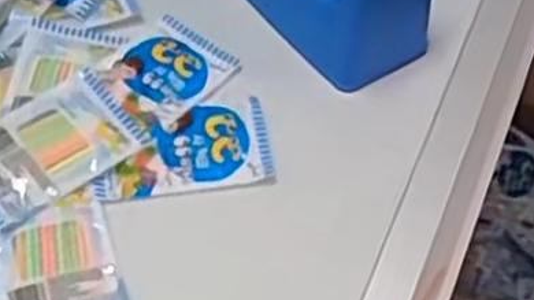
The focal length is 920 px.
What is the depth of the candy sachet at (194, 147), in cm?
53.0
